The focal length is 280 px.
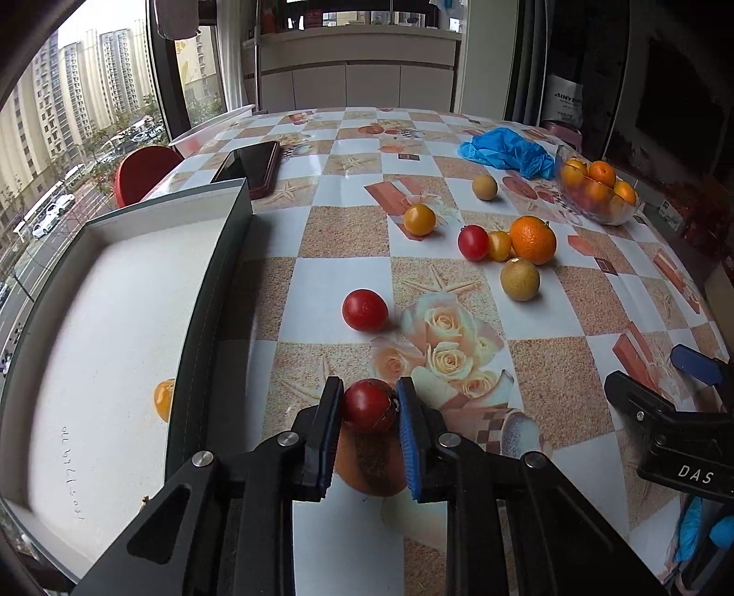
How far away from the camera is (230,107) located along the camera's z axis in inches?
44.90

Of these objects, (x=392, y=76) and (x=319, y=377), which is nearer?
(x=319, y=377)

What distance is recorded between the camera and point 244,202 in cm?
19.6

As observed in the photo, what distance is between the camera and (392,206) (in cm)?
22.6

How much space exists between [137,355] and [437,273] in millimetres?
200

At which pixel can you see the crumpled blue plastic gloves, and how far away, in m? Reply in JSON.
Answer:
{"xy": [504, 148], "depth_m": 0.279}

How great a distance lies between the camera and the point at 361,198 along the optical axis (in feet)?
0.771

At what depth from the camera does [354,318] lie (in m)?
0.139

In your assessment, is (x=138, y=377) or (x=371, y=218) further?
(x=371, y=218)

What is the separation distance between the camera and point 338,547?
85 millimetres

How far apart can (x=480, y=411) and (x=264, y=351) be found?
0.371ft

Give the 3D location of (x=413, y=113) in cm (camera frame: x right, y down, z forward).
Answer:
(8.7, -40.2, 46.3)

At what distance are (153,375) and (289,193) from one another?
0.198 m

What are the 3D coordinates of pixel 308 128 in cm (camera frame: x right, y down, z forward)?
(-10.4, -31.2, 39.4)

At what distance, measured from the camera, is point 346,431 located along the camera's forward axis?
0.387 feet

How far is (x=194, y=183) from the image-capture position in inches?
10.89

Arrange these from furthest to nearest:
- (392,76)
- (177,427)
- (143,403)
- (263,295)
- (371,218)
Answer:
(392,76) > (371,218) > (263,295) > (143,403) > (177,427)

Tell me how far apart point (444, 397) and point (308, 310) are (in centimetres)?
8.7
